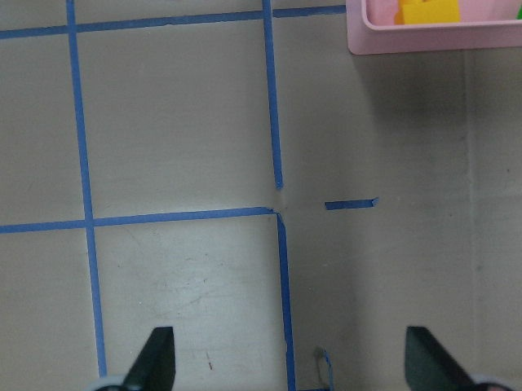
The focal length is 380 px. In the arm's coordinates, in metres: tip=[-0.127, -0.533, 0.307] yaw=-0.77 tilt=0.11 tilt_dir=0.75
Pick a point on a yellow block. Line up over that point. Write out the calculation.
Yellow block: at (418, 14)
Going straight down, the gripper lands at: (274, 241)
Gap right in the picture ≈ 0.170 m
Gap up in the picture ≈ 0.265 m
Picture right, in the arm's axes = (cos(yaw), sin(yaw)) = (cos(-0.77), sin(-0.77)) = (0.718, -0.696)
Picture up, in the arm's axes = (-sin(yaw), cos(yaw)) = (0.696, 0.718)
Move = gap right * picture right + gap up * picture up = 0.170 * (0.718, -0.696) + 0.265 * (0.696, 0.718) = (0.306, 0.072) m
New position = tip + move = (-0.127, -0.533) + (0.306, 0.072) = (0.179, -0.461) m
Distance to move = sqrt(0.306^2 + 0.072^2) = 0.314 m
Lined up already (within 0.02 m)? 0.314 >= 0.02, so no
